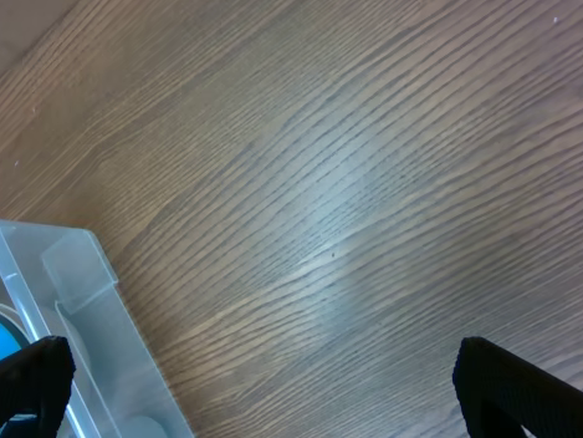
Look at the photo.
Right now, the container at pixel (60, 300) is 39.1 cm from the gripper tips.
